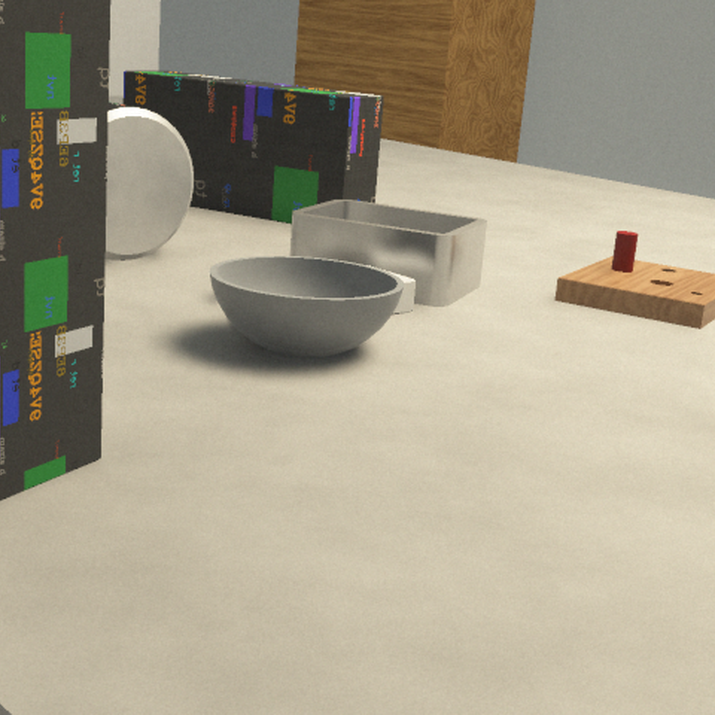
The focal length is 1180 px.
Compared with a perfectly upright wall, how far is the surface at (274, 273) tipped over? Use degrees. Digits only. 18
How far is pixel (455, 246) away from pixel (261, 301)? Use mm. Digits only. 165
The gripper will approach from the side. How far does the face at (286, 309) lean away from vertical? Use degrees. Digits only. 15
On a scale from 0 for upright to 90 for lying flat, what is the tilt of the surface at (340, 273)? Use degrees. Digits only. 15
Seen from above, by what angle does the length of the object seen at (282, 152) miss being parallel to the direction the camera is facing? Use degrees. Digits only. 64
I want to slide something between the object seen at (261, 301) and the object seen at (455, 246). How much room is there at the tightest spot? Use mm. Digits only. 69
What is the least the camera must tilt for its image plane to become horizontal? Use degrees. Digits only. 74
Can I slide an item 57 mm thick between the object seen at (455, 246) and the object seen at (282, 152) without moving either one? Yes.
